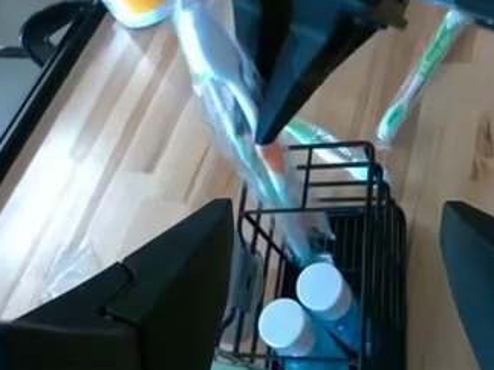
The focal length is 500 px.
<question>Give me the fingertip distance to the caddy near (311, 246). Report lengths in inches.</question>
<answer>around 7.5 in</answer>
